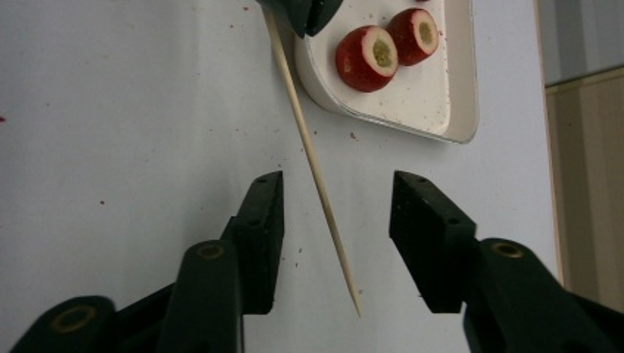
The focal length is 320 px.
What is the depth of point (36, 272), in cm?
8.6
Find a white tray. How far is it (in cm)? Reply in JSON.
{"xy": [426, 103], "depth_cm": 21.0}
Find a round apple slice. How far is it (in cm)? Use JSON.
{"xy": [367, 62], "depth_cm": 14.7}
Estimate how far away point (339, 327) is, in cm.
15.0
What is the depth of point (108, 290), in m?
0.096
